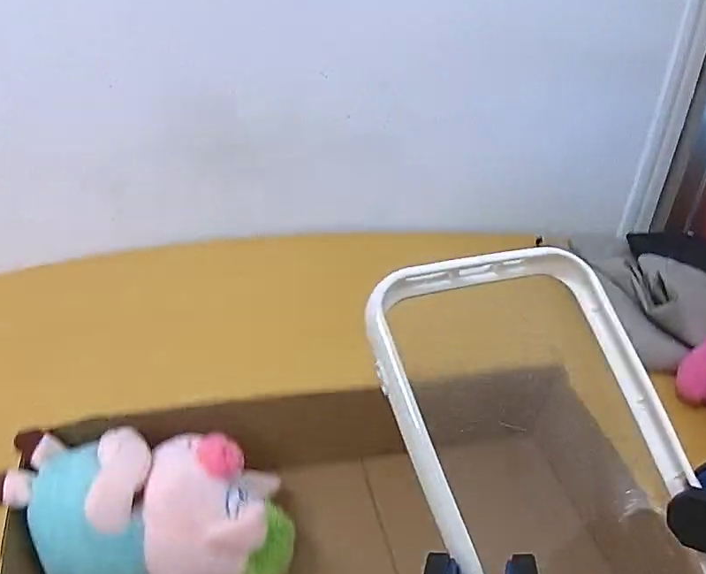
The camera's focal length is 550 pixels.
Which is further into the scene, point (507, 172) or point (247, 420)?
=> Point (507, 172).
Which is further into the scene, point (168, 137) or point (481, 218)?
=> Point (481, 218).
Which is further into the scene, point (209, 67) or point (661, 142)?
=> Point (661, 142).
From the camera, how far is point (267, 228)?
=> Around 848 mm.
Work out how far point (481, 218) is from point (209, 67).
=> Roughly 510 mm in a straight line.
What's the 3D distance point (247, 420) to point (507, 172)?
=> I get 654 mm.
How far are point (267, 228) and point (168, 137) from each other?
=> Around 217 mm.
